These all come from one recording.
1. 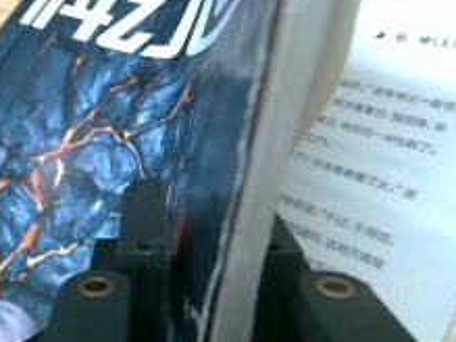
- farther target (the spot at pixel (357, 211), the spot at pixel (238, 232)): the spot at pixel (357, 211)
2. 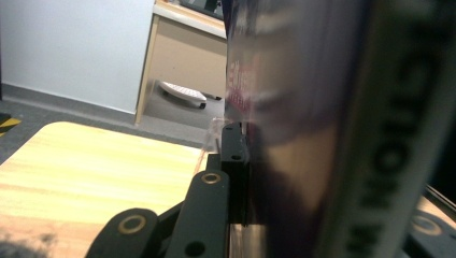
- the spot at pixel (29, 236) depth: 20.6 cm
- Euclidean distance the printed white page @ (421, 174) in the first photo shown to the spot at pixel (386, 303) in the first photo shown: 3.7 cm
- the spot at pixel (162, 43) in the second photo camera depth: 126.8 cm
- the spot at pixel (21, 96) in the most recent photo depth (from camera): 127.5 cm
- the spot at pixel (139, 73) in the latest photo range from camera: 130.4 cm
